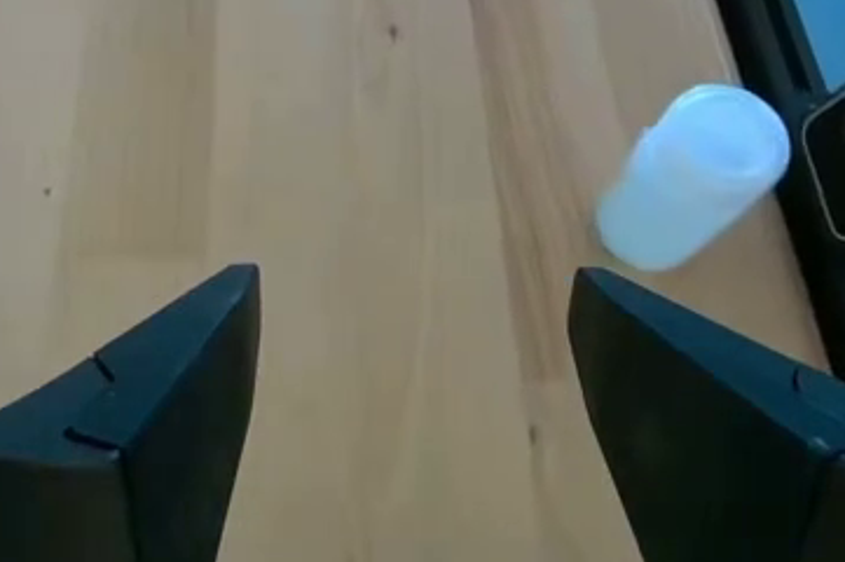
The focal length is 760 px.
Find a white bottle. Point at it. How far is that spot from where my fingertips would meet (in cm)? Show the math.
Where the fingertips would meet: at (416, 313), depth: about 11.0 cm
White bottle: at (705, 162), depth: about 19.1 cm
Ahead = object depth - fingertip depth = 19.1 - 11.0 = 8.1 cm
Right of the fingertips: about 8.1 cm
Down from the fingertips: about -2.4 cm
Distance = sqrt(ahead^2 + right^2 + down^2) = sqrt(8.1^2 + 8.1^2 + (-2.4)^2) = 11.7 cm
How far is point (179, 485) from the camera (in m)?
0.07
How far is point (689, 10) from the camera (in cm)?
28.9
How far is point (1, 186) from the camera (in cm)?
24.8
